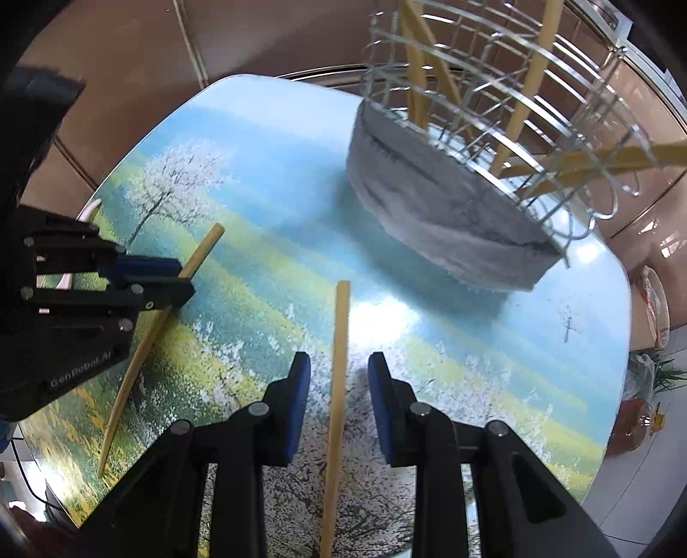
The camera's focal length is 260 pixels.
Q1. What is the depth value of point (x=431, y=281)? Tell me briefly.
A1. About 16.1 centimeters.

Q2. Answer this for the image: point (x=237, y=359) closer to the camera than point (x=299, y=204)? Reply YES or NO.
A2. YES

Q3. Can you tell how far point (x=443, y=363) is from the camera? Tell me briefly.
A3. It's about 14.4 centimeters away.

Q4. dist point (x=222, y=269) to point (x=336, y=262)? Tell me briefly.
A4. They're about 7.5 centimeters apart.

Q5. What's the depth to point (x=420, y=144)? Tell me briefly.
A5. Roughly 10.0 centimeters.

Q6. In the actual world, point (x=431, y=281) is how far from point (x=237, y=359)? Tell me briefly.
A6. ~12.8 centimeters

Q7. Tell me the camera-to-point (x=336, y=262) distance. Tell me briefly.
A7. Approximately 16.4 centimeters.

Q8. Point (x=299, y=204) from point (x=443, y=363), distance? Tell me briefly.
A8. approx 14.1 centimeters

